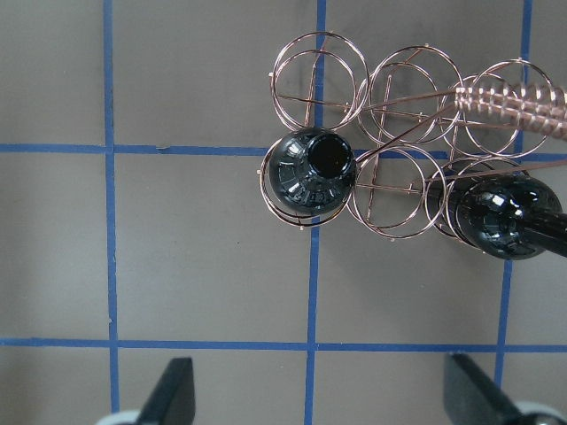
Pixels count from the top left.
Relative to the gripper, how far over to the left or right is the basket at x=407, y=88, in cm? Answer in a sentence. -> To be in line with the basket at x=407, y=88, the fingertips should slide 13.0 cm right.
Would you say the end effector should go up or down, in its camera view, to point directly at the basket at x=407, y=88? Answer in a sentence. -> To aim directly at the basket at x=407, y=88, the end effector must shift, in its own camera frame, up.
